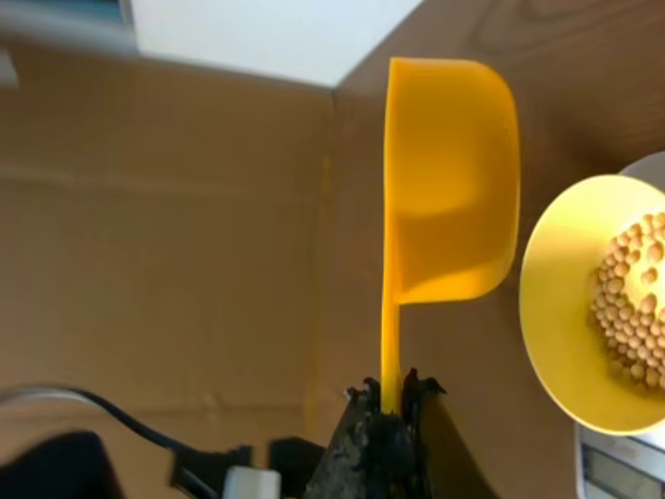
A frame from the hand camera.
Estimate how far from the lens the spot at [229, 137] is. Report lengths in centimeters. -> It's roughly 97.4 cm from the lens.
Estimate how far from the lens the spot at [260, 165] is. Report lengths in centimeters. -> It's roughly 98.9 cm from the lens.
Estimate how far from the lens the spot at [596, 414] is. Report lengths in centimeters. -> It's roughly 24.7 cm from the lens.
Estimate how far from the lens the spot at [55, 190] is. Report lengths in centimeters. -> It's roughly 89.8 cm from the lens.
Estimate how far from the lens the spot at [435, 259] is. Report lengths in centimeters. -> It's roughly 10.5 cm from the lens.
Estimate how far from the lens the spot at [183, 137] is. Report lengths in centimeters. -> It's roughly 95.2 cm from the lens.
